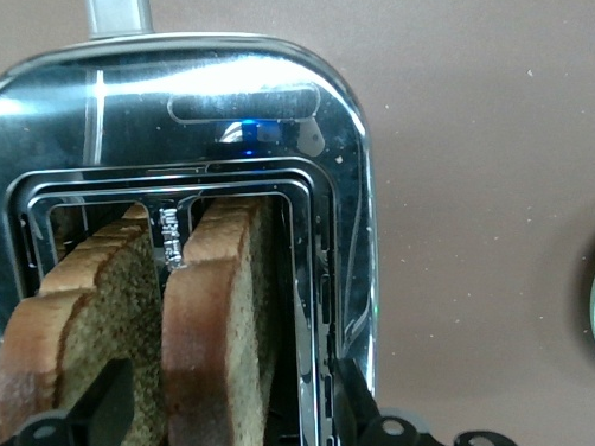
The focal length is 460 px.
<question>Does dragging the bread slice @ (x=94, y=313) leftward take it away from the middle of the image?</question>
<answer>Yes</answer>
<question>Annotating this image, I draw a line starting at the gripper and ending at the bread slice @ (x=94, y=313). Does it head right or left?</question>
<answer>Left</answer>
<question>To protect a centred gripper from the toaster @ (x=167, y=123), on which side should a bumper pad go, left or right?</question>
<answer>Left</answer>
